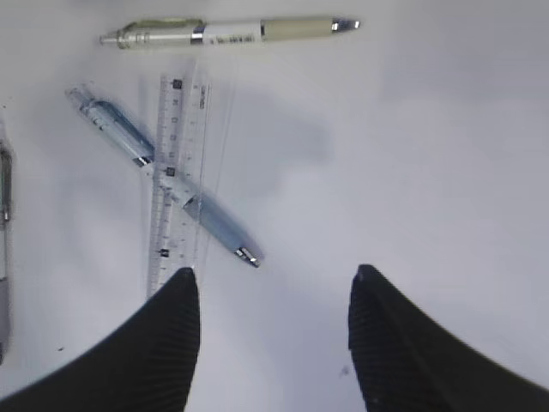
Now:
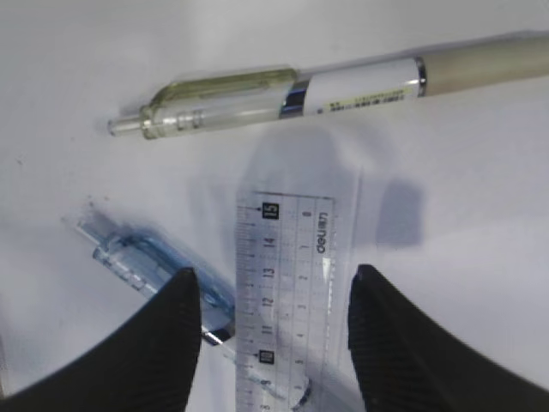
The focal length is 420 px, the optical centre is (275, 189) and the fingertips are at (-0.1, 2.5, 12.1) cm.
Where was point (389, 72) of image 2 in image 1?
[246, 24]
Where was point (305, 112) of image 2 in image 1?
[204, 41]
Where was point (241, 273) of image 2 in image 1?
[160, 120]
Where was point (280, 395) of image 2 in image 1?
[177, 197]
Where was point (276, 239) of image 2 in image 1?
[179, 100]
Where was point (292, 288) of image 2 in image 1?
[186, 129]
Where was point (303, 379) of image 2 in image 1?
[189, 187]
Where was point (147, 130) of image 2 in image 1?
[120, 43]
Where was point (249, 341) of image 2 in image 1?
[161, 161]
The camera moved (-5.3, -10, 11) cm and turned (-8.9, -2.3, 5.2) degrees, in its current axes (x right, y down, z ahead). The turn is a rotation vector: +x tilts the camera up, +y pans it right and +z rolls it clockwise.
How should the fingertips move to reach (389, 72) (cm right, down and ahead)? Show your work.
Match in image 1: (246, 24)
Lens distortion: small
Without the rotation = (246, 24) rotated by (8.9, 2.3, -5.2) degrees = (242, -53)
Disparity in x = 242 - 389 = -147 px
Pixels from centre = 242 - 275 = -33 px
Depth = (focal length · move right - pixels from centre · move ahead) / disparity = (420 · (-5.3) - (-33) · 11) / (-147) = (-2226 - (-363)) / (-147) = -1863 / (-147) = 12.7 cm
Right of the camera = (x - centre x) · depth / focal length = (389 - 275) · 12.7 / 420 = 3.4 cm
Down from the camera = (y - centre y) · depth / focal length = (72 - 189) · 12.7 / 420 = -3.5 cm
From the fingertips = (right, down, depth) - fingertips = (3.4, -3.5, 12.7) - (-0.1, 2.5, 12.1) = (3.5, -6.0, 0.6) cm
Between the fingers? no
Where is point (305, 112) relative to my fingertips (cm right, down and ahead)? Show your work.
Match in image 1: (204, 41)
Lens distortion: small
Without the rotation = (204, 41) rotated by (8.9, 2.3, -5.2) degrees = (200, -29)
Disparity in y = -29 - 112 = -141 px
Pixels from centre = -29 - 189 = -218 px
Depth = (focal length · move down - pixels from centre · move ahead) / disparity = (420 · (-10) - (-218) · 11) / (-141) = (-4200 - (-2398)) / (-141) = -1802 / (-141) = 12.8 cm
Right of the camera = (x - centre x) · depth / focal length = (305 - 275) · 12.8 / 420 = 0.9 cm
Down from the camera = (y - centre y) · depth / focal length = (112 - 189) · 12.8 / 420 = -2.3 cm
From the fingertips = (right, down, depth) - fingertips = (0.9, -2.3, 12.8) - (-0.1, 2.5, 12.1) = (1.0, -4.8, 0.7) cm
Between the fingers? no
